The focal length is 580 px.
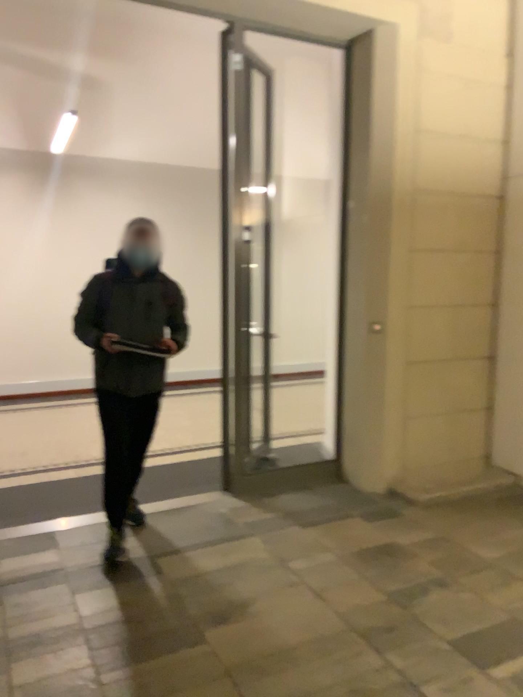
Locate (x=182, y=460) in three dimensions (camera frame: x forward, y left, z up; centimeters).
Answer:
(460, 62, -95)

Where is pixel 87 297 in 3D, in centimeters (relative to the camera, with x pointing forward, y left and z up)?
(325, 98, 25)

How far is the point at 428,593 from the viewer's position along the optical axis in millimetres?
2750

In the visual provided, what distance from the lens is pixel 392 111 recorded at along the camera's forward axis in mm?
3760

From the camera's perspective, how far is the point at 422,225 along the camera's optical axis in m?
3.87

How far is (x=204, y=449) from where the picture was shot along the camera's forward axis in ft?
15.4

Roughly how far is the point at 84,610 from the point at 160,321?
4.89 ft

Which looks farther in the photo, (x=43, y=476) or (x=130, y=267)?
(x=43, y=476)

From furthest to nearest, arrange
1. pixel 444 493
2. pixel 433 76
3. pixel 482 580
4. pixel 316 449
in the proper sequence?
pixel 316 449
pixel 444 493
pixel 433 76
pixel 482 580

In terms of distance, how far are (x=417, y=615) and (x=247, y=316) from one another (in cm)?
199

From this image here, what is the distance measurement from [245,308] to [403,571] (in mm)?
1824

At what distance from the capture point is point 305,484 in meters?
4.12

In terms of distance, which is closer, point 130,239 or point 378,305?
point 130,239

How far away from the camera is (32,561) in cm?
303

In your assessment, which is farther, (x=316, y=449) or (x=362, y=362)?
(x=316, y=449)

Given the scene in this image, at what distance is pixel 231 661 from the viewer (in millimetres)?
2268

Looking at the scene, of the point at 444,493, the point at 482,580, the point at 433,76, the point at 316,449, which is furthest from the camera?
the point at 316,449

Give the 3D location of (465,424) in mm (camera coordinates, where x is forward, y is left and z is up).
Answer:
(4223, -1503, -614)

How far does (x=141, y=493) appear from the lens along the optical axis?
4.02m

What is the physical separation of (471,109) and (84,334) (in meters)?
2.97

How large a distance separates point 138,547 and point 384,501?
1655 millimetres

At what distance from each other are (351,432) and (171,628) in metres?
2.13

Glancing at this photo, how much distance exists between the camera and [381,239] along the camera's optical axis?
3914mm
